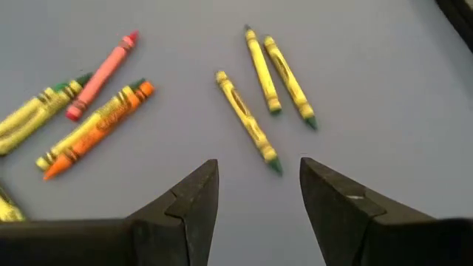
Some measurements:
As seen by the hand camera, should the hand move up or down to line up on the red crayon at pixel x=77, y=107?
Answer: up
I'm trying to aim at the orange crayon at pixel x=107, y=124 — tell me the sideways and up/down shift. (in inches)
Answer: left by 4.0 in / up by 0.1 in
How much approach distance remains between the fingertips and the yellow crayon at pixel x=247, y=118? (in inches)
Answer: 2.7 in
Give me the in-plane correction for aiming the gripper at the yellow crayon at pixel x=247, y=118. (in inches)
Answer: left by 0.1 in / up by 0.2 in
